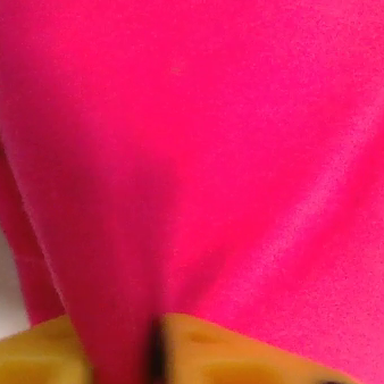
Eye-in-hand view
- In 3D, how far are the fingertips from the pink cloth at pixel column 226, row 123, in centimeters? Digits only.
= 6.6
